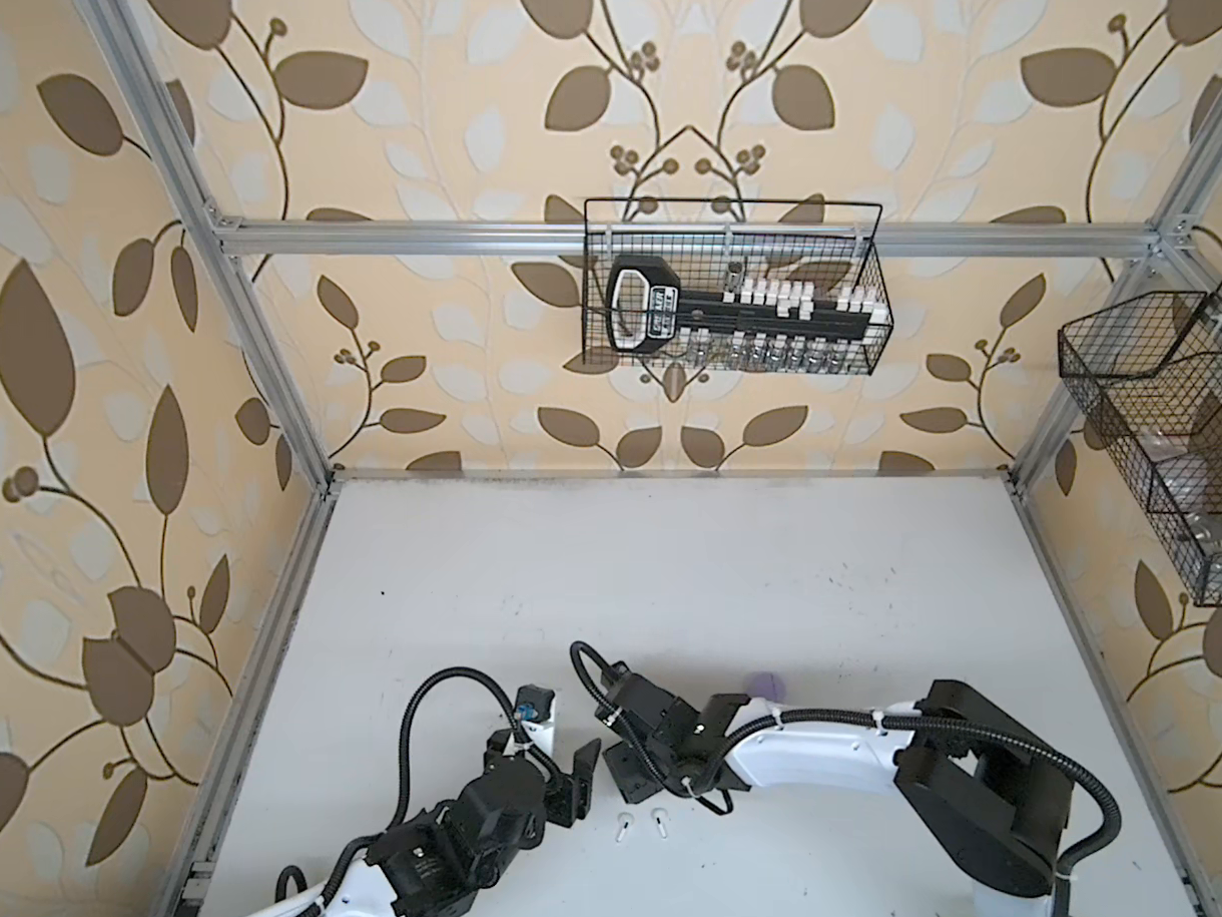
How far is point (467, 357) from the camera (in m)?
1.086
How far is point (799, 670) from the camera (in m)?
0.976
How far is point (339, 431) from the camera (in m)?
1.208
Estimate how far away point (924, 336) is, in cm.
105.7
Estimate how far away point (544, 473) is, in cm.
123.3
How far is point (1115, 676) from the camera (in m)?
1.041
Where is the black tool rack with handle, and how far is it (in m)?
(647, 307), 0.847 m
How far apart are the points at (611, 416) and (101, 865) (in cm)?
85.4
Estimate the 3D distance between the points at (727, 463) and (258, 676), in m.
0.795
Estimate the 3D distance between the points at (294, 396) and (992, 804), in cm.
108.0
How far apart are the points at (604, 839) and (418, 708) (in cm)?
28.9
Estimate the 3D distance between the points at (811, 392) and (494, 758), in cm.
76.9
